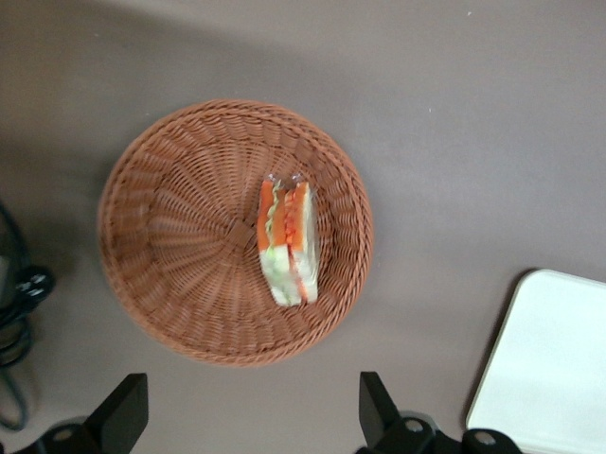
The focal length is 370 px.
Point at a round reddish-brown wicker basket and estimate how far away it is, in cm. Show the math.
Pixel: (180, 274)
Opposite edges: (99, 233), (372, 233)
Span in pixels = 372 - 99 = 273 px
True span ~ 29.2 cm
Depth = focal length * true span / span in pixels = 370 * 29.2 / 273 = 39.6 cm
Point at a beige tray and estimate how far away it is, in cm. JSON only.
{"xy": [549, 369], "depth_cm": 50.8}
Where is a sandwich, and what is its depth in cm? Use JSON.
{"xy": [287, 242], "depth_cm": 32.6}
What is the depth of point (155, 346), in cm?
46.6
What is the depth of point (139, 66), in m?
0.401
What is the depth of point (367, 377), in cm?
13.8
